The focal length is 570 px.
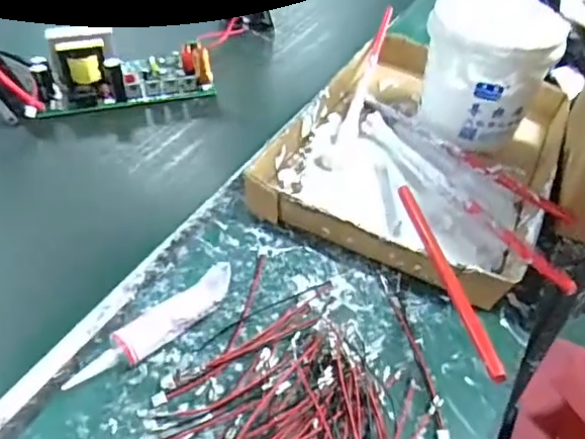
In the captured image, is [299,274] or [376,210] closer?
[299,274]

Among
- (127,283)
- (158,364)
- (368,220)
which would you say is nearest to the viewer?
(158,364)

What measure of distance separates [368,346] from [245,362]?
8.9cm

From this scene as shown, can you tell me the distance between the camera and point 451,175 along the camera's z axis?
1.841 ft

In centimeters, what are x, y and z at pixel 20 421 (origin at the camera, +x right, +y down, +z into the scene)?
(-16.9, 12.6, 36.1)

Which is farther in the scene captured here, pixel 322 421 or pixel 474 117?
pixel 474 117

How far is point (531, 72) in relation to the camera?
0.53 metres

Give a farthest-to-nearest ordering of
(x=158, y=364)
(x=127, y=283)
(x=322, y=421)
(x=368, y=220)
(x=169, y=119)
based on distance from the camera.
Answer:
1. (x=169, y=119)
2. (x=368, y=220)
3. (x=127, y=283)
4. (x=158, y=364)
5. (x=322, y=421)

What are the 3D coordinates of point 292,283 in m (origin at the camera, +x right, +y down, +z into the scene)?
(0.000, 0.050, 0.446)

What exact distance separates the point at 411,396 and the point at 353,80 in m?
0.38

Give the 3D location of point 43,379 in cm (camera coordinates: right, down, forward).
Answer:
(-16.6, 10.7, 38.6)

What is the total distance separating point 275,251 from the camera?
1.542 feet

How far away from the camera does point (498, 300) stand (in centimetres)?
43.9

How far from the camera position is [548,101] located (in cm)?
64.2

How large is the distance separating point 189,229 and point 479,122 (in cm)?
30.2

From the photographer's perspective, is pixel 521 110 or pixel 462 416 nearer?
pixel 462 416

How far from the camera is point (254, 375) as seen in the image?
38.6 cm

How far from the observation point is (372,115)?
1.935 feet

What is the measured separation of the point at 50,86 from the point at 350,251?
38.0 centimetres

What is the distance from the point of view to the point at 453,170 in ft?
1.84

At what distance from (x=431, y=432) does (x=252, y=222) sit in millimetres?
226

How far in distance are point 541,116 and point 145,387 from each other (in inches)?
20.74

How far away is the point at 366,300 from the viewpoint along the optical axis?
17.26 inches
